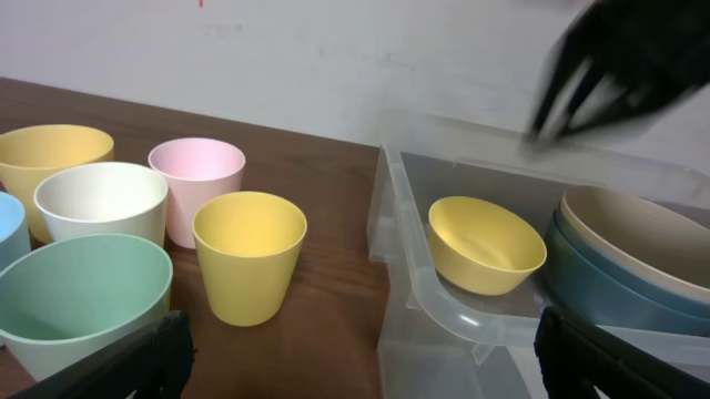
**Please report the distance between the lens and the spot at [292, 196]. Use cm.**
44.2

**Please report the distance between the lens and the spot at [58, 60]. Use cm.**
54.4

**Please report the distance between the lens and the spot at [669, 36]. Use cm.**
18.0

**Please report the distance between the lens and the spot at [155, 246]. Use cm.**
21.2

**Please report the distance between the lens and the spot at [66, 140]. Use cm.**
30.9

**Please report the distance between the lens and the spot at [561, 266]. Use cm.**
34.5

